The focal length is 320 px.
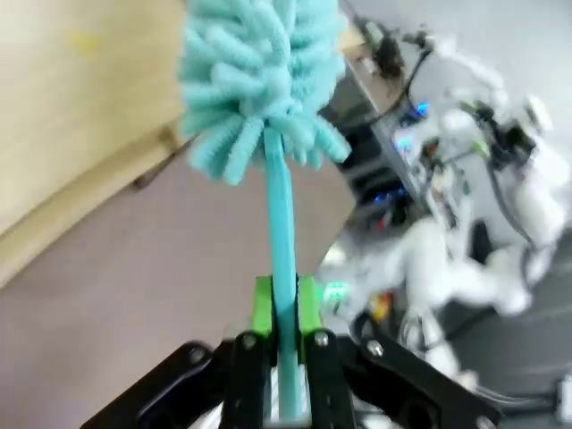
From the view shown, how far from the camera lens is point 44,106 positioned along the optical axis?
161 millimetres

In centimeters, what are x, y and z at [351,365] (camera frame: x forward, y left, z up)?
(10.1, -2.2, -4.9)

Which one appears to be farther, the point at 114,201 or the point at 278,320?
the point at 114,201

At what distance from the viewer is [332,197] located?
37.15 inches

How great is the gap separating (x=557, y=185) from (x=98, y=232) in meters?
0.908

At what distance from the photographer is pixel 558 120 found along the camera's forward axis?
2.344m

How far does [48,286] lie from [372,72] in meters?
1.883

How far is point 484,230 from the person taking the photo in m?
2.650

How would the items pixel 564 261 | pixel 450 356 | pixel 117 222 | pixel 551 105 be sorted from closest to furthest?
pixel 117 222 < pixel 450 356 < pixel 551 105 < pixel 564 261

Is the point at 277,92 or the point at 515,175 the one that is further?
the point at 515,175

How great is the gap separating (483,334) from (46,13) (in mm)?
3522

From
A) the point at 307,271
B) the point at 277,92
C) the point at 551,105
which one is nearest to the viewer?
the point at 277,92

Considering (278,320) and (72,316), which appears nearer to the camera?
(278,320)

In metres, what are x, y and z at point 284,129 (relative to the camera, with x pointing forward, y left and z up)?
(0.129, 0.001, 0.037)

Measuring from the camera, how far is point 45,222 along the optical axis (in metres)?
0.289

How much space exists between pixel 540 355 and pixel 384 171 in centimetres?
216.8

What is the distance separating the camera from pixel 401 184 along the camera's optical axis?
2448mm

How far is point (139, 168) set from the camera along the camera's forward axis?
15.37 inches

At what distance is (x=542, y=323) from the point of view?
7.376 ft

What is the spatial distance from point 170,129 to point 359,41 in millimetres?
425

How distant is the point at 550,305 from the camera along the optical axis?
2.326 m

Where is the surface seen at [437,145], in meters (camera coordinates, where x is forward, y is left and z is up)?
(2.307, -1.169, 0.583)

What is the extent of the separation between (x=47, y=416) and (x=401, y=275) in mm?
887
